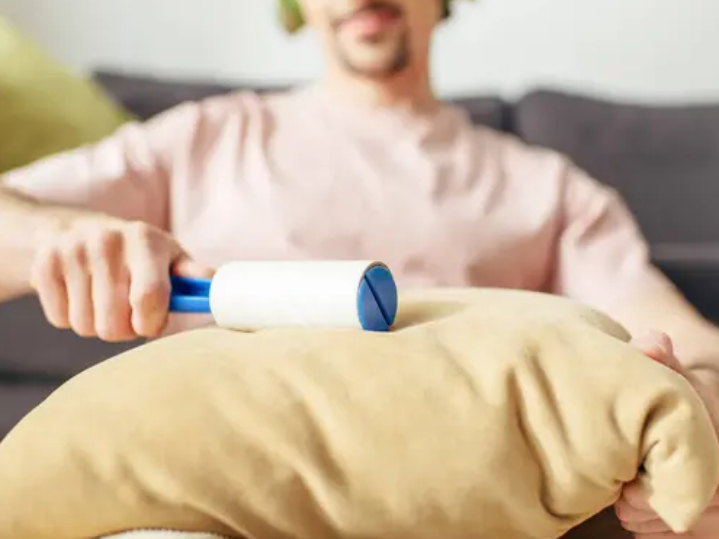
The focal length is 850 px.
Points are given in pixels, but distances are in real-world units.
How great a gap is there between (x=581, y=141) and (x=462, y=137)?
21.3 inches

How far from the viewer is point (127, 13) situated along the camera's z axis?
6.06 ft

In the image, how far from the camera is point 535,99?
60.8 inches

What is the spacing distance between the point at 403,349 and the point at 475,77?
4.89 feet

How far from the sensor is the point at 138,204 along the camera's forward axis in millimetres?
854

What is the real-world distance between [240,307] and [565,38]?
149 centimetres

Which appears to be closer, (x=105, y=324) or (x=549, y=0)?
(x=105, y=324)

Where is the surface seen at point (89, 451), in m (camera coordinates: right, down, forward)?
(-0.13, 0.09, 0.41)

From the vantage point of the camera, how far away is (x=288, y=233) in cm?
82

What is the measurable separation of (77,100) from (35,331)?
38cm

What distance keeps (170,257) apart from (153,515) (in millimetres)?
179

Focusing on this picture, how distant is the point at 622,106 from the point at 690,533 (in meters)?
1.18

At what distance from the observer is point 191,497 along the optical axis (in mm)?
400

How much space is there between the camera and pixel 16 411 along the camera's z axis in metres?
1.08

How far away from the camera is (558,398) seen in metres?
0.39

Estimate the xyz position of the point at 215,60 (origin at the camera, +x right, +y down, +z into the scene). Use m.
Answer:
(-0.31, -0.46, 1.85)

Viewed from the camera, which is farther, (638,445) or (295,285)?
(295,285)

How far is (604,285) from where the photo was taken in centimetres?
87

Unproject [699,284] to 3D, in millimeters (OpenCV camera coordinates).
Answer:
(417, 18, 1028)

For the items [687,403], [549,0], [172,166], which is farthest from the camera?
[549,0]

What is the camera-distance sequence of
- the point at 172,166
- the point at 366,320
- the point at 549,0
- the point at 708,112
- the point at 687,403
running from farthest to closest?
the point at 549,0 > the point at 708,112 > the point at 172,166 > the point at 366,320 > the point at 687,403

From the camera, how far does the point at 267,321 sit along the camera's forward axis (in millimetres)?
475
